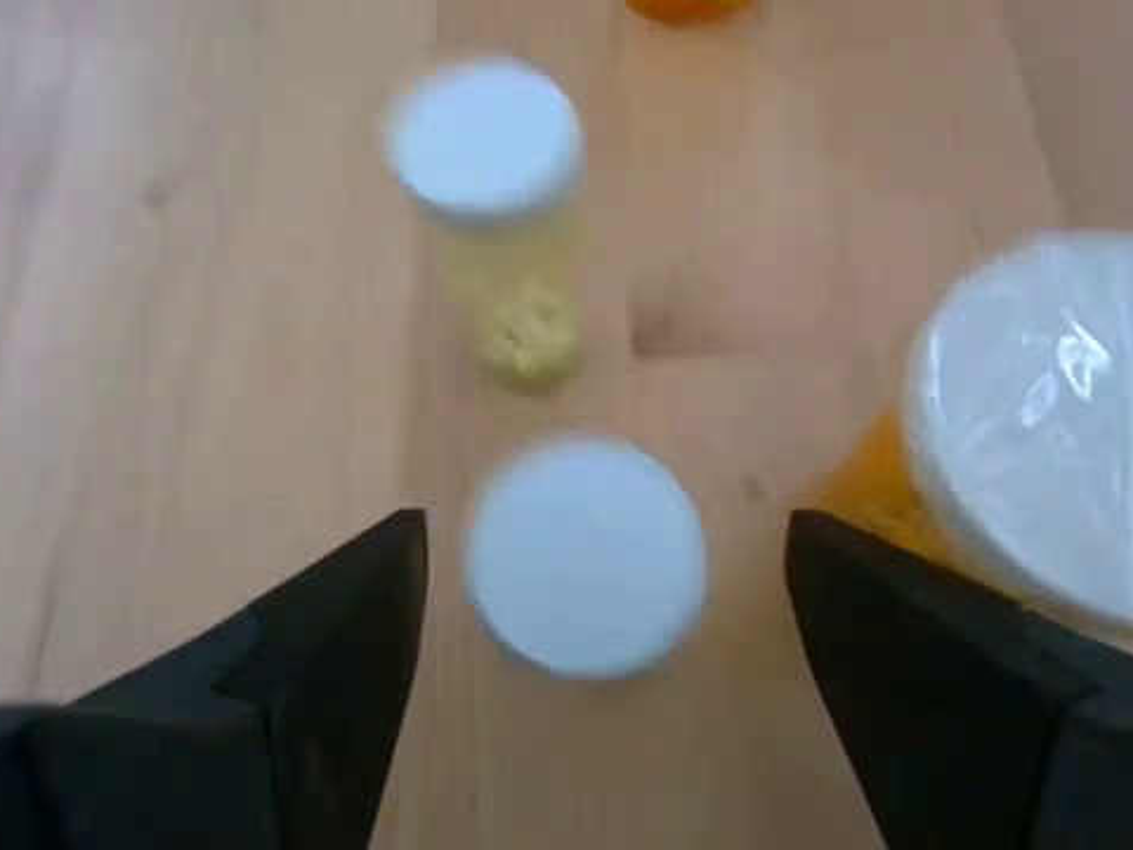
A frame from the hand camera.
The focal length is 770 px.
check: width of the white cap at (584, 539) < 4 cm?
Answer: Yes.
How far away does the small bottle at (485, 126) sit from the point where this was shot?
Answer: 10.3 cm.
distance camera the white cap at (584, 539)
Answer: 7.7 cm.
